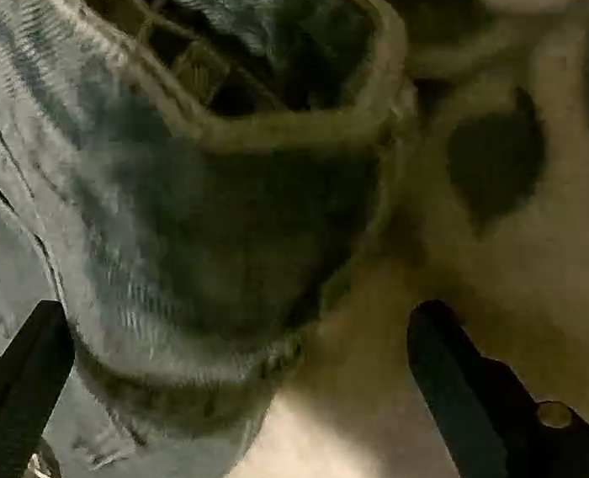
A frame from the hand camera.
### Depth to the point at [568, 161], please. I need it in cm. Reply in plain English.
The camera is separated from the point at [568, 161] by 7.9 centimetres.

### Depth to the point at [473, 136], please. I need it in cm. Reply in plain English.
The camera is separated from the point at [473, 136] by 8.7 centimetres.

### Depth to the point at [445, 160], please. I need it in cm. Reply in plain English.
The camera is separated from the point at [445, 160] by 9.2 centimetres.

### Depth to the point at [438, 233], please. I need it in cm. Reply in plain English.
The camera is separated from the point at [438, 233] by 9.9 centimetres.

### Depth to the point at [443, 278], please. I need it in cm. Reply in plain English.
The camera is separated from the point at [443, 278] by 10.1 centimetres.

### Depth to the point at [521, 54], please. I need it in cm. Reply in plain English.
The camera is separated from the point at [521, 54] by 7.6 centimetres.

